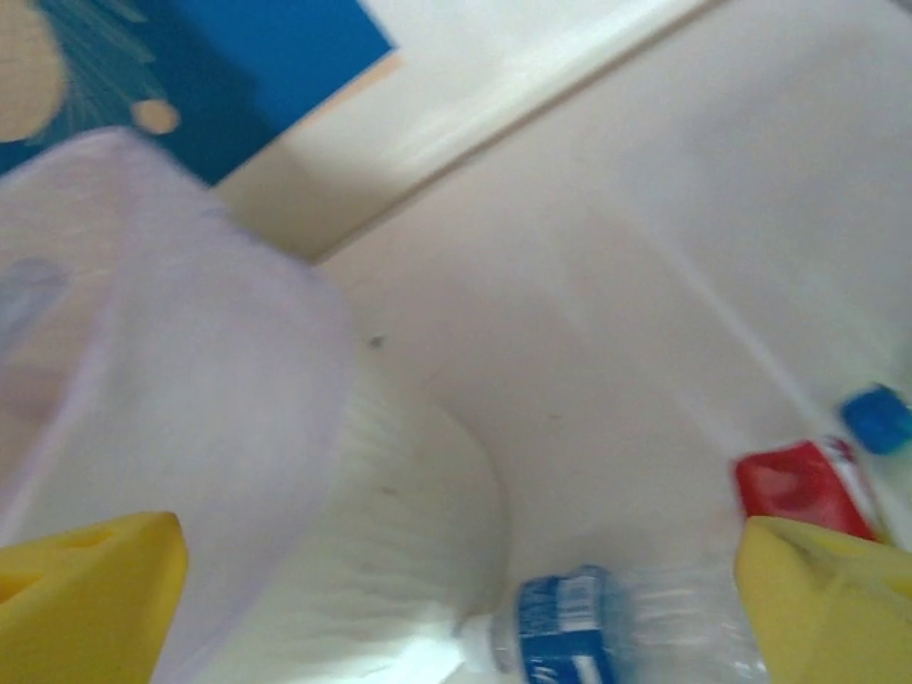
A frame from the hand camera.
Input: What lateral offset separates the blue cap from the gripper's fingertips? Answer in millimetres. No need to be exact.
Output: 198 mm to the right.
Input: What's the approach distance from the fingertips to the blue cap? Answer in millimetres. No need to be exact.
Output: 153 mm.
